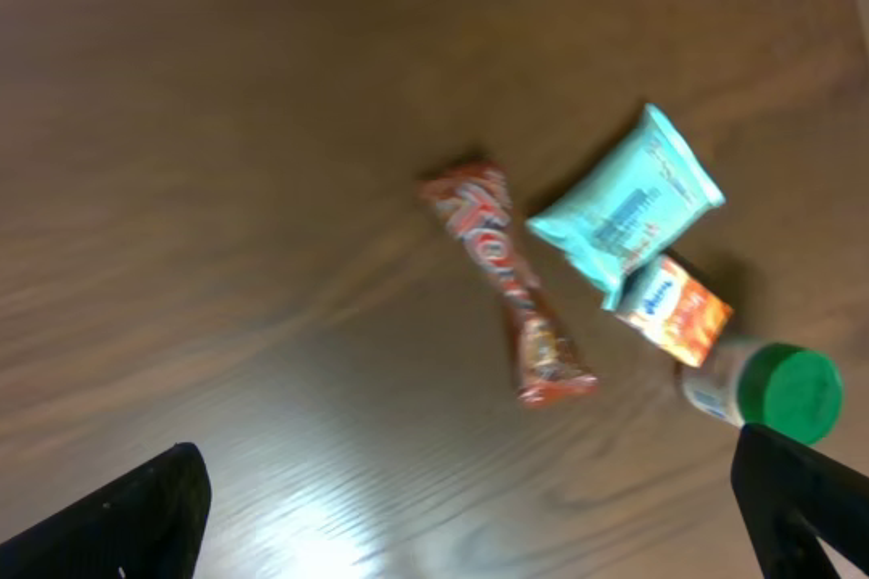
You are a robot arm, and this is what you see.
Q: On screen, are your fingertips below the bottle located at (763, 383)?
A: yes
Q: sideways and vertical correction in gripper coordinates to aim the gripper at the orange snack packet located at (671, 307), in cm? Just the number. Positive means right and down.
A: (+15.0, +9.5)
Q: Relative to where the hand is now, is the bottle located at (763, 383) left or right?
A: right
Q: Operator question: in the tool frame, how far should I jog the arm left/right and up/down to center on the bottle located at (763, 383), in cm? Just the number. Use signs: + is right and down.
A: (+19.5, +12.3)
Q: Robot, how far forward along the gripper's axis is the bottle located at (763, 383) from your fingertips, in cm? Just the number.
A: 20.7
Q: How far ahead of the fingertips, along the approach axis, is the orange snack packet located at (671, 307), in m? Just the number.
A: 0.258
